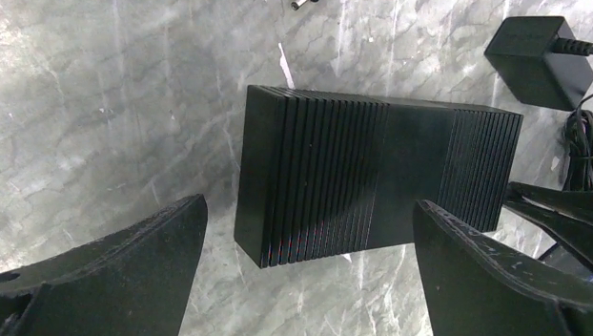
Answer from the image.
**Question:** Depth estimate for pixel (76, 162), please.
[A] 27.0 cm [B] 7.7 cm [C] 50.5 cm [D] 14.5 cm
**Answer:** D

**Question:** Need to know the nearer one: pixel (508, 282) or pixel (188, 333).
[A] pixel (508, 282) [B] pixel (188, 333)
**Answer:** A

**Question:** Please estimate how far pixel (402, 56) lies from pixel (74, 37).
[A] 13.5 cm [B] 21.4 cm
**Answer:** A

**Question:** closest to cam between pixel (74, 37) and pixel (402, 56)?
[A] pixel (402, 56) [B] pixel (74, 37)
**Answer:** B

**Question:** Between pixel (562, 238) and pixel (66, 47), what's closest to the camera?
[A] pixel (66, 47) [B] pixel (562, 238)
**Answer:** A

